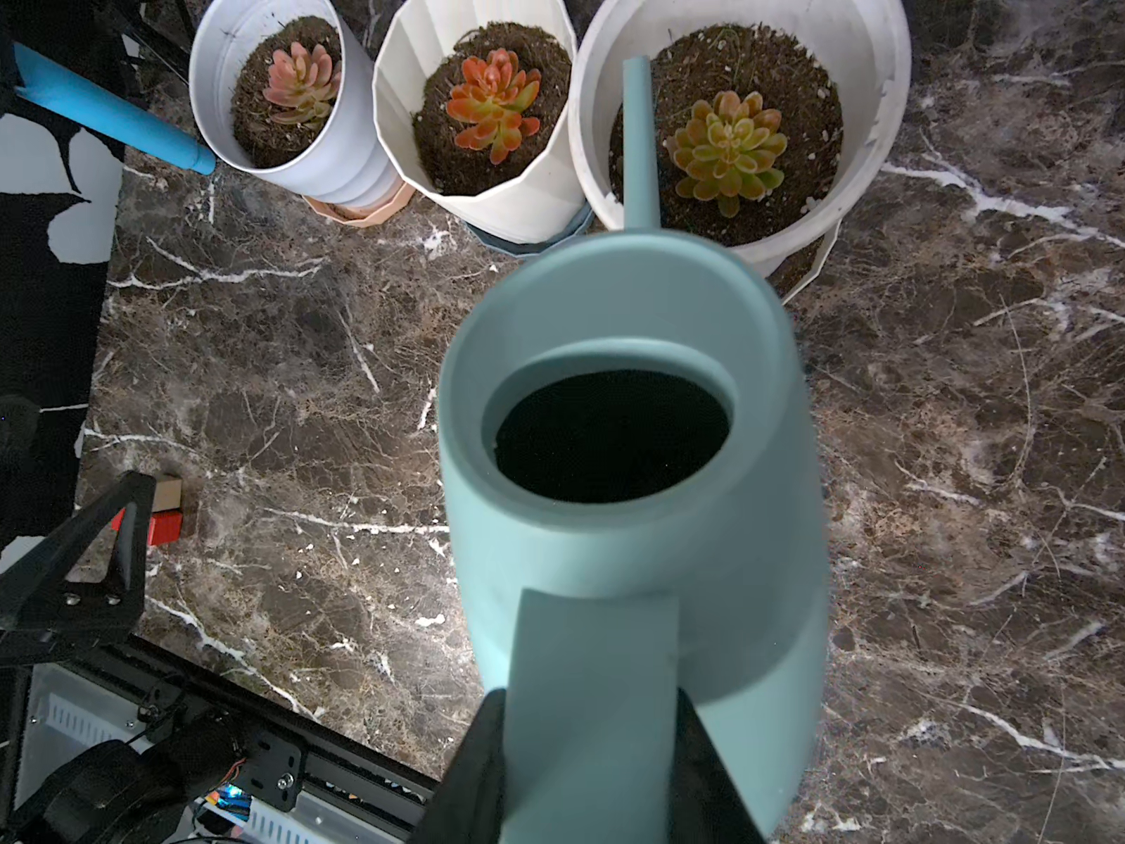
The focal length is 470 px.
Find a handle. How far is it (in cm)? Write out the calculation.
Pixel: (587, 742)
Endpoints: (504, 716), (675, 723)
Apparent size = √((675 - 504)² + (723 - 716)²) = 171 px
Physical size ≈ 2.6 cm
Depth = focal length · physical size / apparent size = 470 · 2.6 / 171 = 7.1 cm
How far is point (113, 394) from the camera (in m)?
0.53
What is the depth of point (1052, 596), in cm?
33.6
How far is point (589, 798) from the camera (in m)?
0.07
